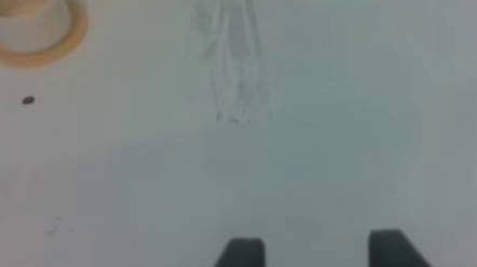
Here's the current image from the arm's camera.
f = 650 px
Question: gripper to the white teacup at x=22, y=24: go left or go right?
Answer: left

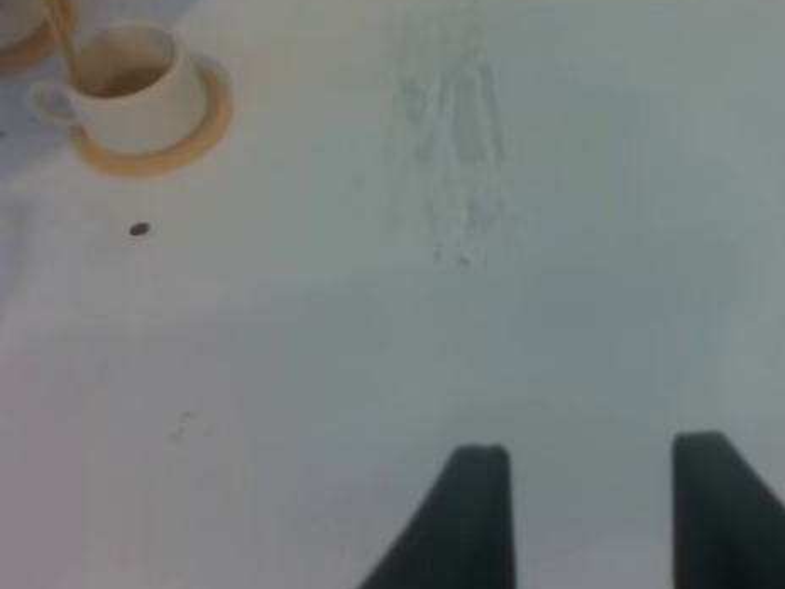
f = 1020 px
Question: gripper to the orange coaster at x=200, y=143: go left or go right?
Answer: left

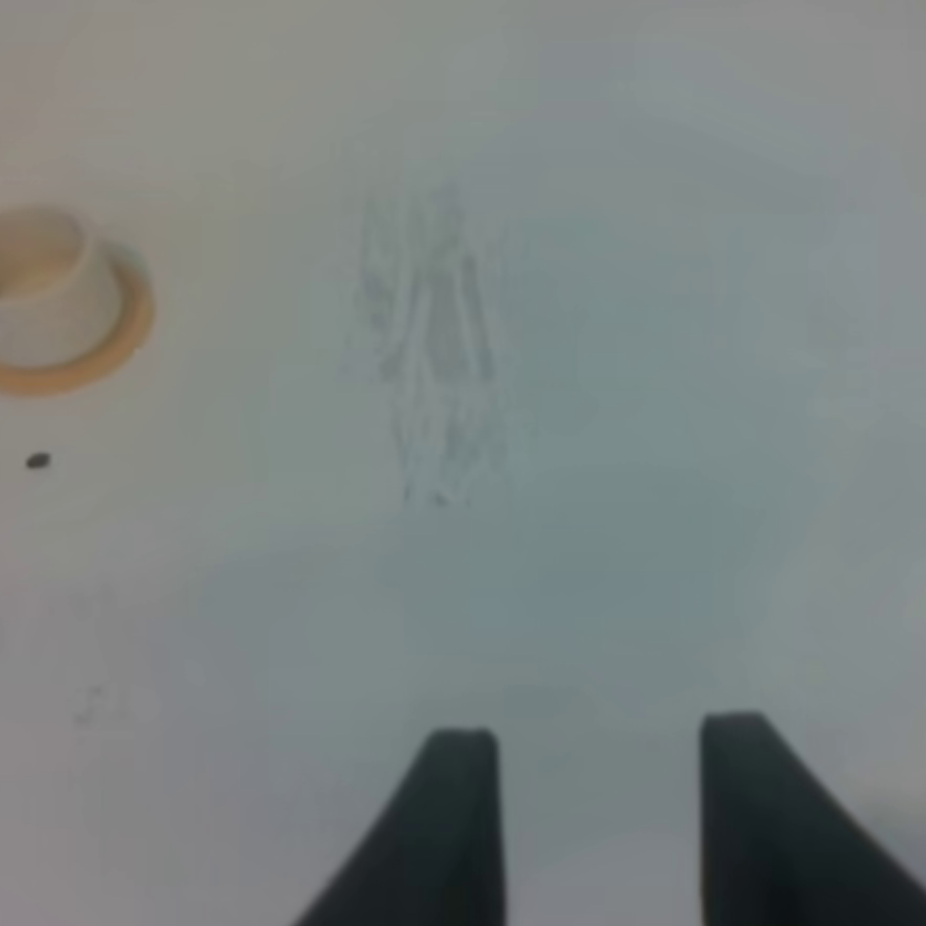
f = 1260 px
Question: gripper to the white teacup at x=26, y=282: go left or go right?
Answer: left

